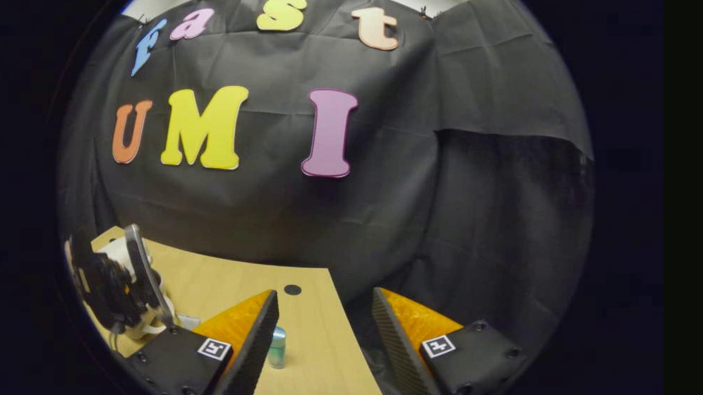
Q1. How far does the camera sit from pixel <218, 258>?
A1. The depth is 738 millimeters.

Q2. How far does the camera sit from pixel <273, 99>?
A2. The depth is 705 millimeters.

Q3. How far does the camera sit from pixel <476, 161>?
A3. The depth is 794 millimeters.

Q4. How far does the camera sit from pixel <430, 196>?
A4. The depth is 926 millimeters.

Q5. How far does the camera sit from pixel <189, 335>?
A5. The depth is 62 millimeters.

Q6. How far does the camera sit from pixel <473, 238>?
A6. The depth is 773 millimeters.

